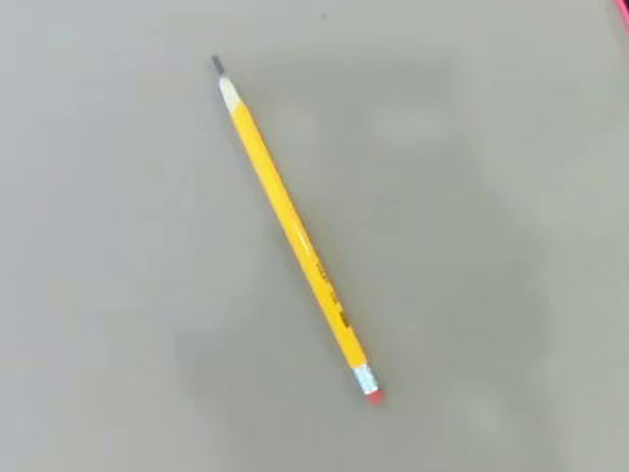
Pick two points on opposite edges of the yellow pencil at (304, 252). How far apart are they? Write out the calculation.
Physical size ≈ 16.6 cm
Endpoints: (212, 56), (376, 403)
Apparent size = √((376 − 212)² + (403 − 56)²) = 384 px
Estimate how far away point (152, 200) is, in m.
0.278
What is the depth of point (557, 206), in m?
0.274
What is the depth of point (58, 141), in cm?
27.2
